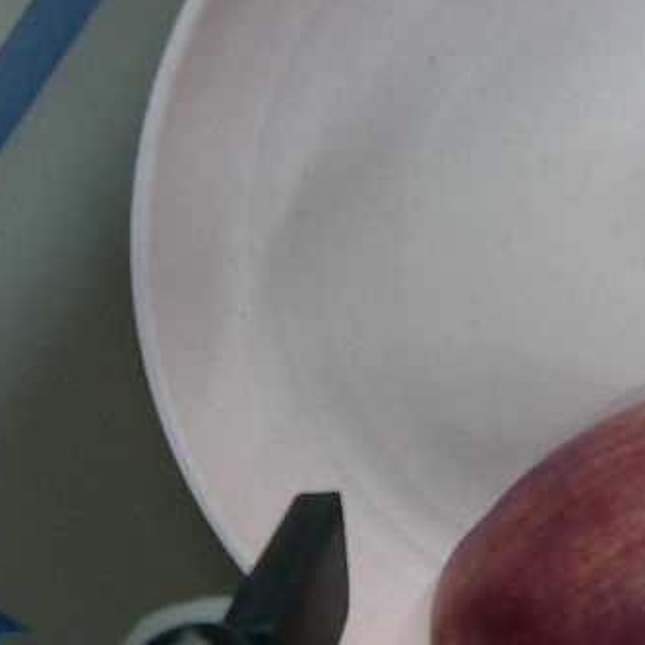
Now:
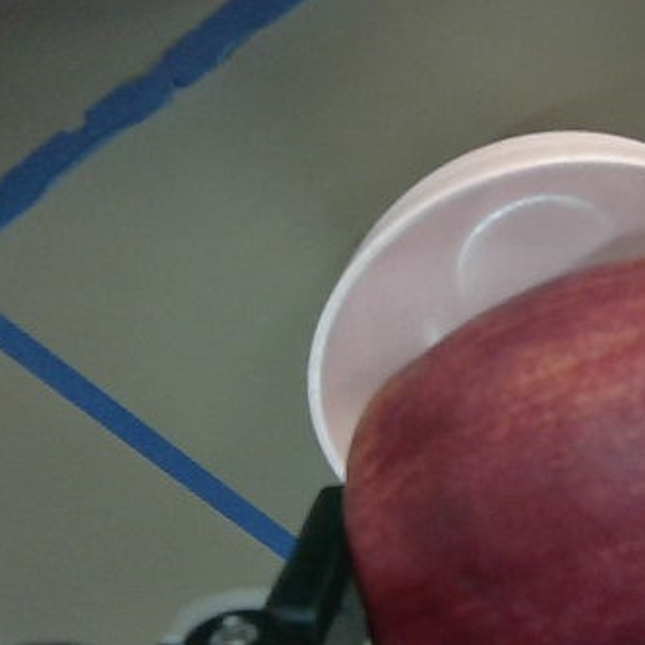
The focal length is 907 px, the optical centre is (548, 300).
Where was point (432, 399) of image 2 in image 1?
moved
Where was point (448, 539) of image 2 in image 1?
moved
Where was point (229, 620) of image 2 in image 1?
on the gripper
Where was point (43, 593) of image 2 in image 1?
out of view
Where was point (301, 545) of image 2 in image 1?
on the gripper
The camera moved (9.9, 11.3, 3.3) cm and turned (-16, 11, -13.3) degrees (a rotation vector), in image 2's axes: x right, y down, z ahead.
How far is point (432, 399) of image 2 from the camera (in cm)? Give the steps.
Same point in image 1: it moved, so can't triangulate
Depth ≈ 13.0 cm
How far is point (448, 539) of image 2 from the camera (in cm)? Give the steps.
Same point in image 1: it moved, so can't triangulate
Depth ≈ 12.1 cm
